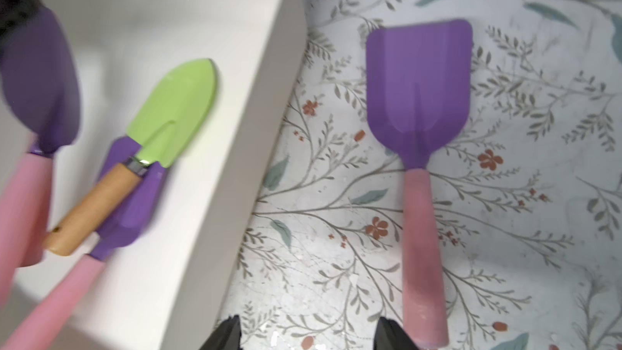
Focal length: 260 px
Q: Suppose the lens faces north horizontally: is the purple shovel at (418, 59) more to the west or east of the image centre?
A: East.
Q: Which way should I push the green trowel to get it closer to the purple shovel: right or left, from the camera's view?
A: Right.
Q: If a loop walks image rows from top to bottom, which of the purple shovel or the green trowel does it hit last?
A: The green trowel.
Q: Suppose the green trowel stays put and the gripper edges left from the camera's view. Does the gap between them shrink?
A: Yes.
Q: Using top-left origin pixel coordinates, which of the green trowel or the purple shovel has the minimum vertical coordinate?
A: The purple shovel.
